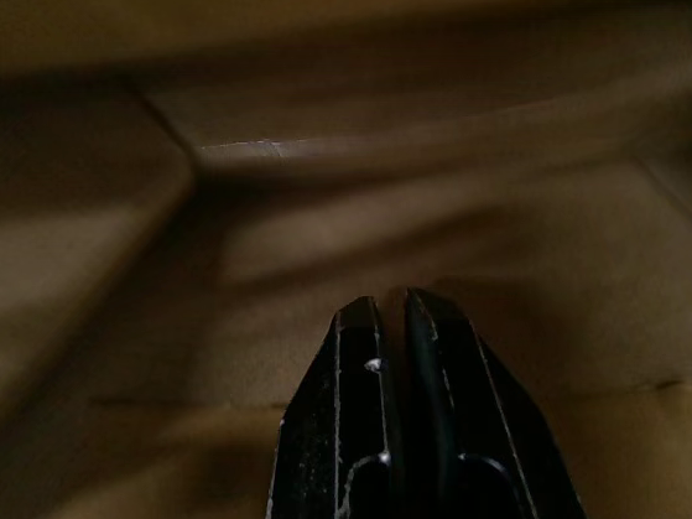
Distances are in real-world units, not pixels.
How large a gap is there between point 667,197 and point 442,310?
0.240 feet

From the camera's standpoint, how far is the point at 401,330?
9.3 cm

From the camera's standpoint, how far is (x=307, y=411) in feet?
0.22

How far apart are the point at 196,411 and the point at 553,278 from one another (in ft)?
0.28

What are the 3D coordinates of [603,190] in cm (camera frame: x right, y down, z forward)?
(6.4, -1.7, 12.1)

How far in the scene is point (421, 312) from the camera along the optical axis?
0.08 metres

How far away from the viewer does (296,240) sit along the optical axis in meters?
0.11

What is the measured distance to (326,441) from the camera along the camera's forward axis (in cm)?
6.3

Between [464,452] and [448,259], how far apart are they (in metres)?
0.06

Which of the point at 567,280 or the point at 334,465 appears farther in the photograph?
the point at 567,280

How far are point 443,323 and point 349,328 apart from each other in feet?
0.05

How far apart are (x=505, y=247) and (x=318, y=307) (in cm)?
4.9

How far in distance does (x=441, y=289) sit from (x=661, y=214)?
55 millimetres

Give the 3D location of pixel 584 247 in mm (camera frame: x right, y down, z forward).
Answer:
(57, -3, 116)

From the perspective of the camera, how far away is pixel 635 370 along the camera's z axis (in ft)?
0.33

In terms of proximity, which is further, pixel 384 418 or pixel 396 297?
pixel 396 297

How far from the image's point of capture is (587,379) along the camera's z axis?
10.0 cm

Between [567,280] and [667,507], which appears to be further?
[567,280]

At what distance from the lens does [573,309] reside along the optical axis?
11.0cm

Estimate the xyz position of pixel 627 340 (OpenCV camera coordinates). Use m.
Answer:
(0.060, 0.017, 0.104)

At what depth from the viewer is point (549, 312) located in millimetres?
110
